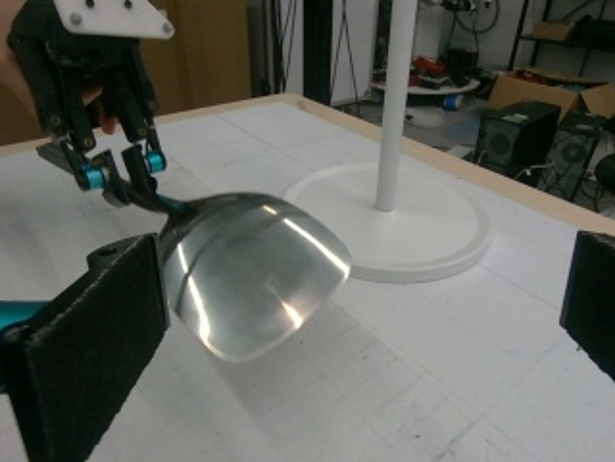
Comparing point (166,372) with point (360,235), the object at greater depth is point (360,235).
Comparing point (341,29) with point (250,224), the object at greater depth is point (341,29).
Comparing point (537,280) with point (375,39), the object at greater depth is point (375,39).
